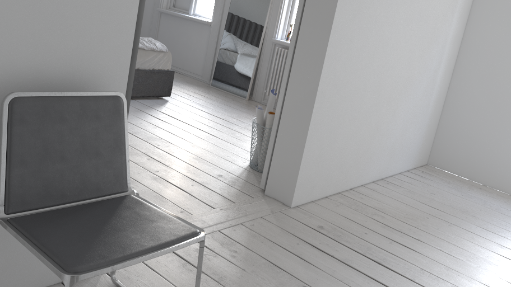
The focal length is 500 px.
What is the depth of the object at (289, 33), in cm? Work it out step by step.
Edge pixels: (292, 23), (287, 41)
Real span: about 22.0 cm
Span in pixels = sqrt((292 - 287)^2 + (41 - 23)^2) = 19 px
Depth = focal length * real span / span in pixels = 500 * 22.0 / 19 = 578.9 cm
